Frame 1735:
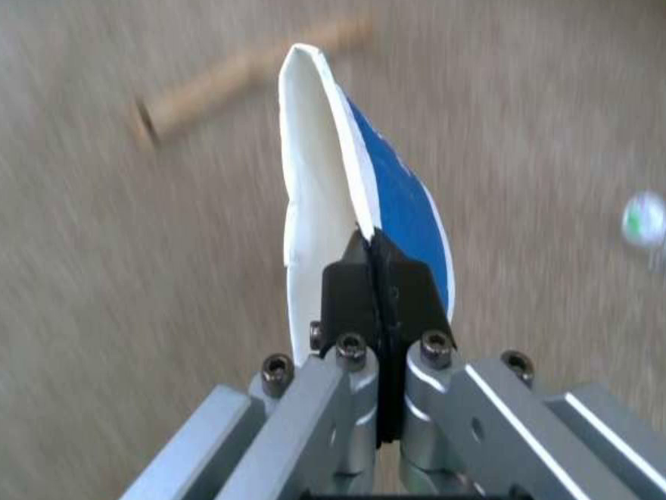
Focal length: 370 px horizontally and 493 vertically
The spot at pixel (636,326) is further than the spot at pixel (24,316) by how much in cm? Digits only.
8.5
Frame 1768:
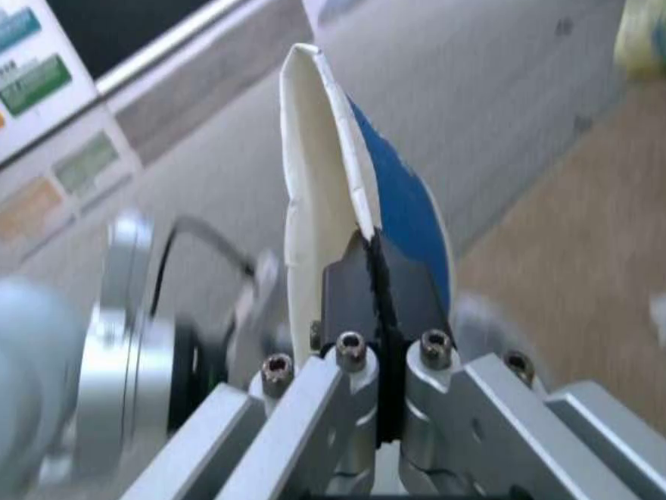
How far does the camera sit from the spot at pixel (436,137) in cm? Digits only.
122.0
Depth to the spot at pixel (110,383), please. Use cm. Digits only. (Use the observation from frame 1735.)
23.9
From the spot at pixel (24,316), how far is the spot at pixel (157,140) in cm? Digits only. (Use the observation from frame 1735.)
13.5
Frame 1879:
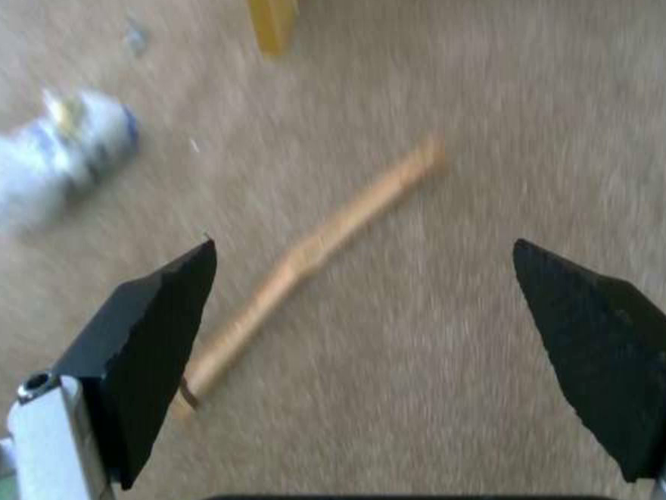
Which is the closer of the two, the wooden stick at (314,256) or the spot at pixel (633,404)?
spot at pixel (633,404)
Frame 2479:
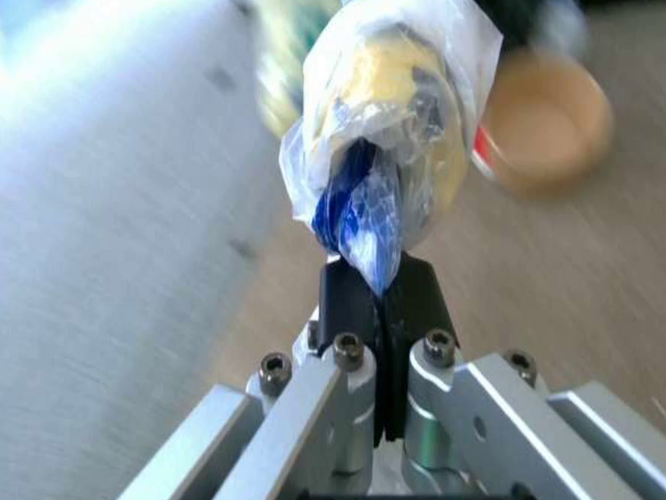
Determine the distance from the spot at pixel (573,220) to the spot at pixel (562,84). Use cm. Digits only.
15.0
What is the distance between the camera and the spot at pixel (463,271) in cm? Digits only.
49.5
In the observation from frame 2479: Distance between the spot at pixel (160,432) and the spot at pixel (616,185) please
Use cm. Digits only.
68.1
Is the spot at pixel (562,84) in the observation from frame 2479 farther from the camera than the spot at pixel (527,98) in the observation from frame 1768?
No
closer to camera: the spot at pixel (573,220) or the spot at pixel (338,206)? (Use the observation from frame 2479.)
spot at pixel (338,206)
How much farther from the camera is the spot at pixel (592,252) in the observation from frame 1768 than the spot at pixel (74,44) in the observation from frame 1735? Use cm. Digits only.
36.8
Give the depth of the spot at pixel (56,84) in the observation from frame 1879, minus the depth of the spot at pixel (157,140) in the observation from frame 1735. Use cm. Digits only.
8.8
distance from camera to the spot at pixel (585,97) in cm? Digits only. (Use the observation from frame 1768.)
100.8
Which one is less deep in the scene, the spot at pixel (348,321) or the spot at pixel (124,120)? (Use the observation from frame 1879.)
spot at pixel (348,321)
